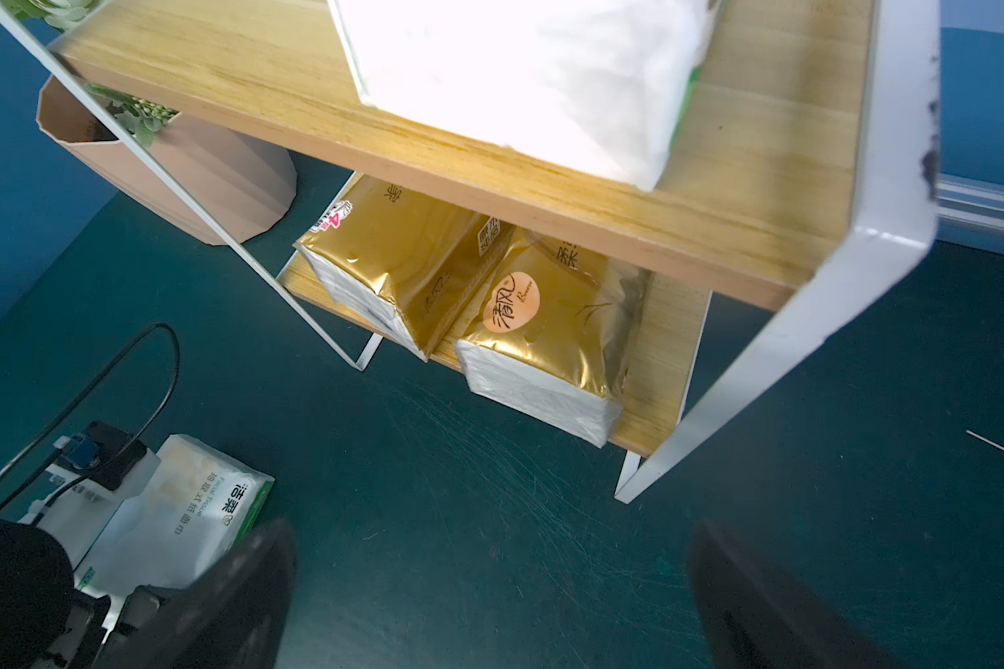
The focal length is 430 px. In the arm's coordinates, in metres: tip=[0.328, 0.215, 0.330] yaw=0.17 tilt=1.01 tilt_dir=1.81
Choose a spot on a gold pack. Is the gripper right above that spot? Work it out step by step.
Gold pack: pixel (395, 257)
Where the gripper would land: (522, 583)
Offset right in the picture ~ -0.059 m
Offset up in the picture ~ 0.138 m
Picture right, in the arm's axes = (cos(yaw), sin(yaw)) = (cos(0.17), sin(0.17)) = (0.986, 0.169)
Picture up, in the arm's axes = (-sin(yaw), cos(yaw)) = (-0.169, 0.986)
Move = offset right * picture right + offset up * picture up = -0.059 * (0.986, 0.169) + 0.138 * (-0.169, 0.986) = (-0.081, 0.126) m
New position = tip + move = (0.328, 0.215) + (-0.081, 0.126) = (0.247, 0.341) m
Length of the move = sqrt((-0.081)**2 + 0.126**2) = 0.150 m
Lined up (within 0.02 m)? 0.150 >= 0.02, so no
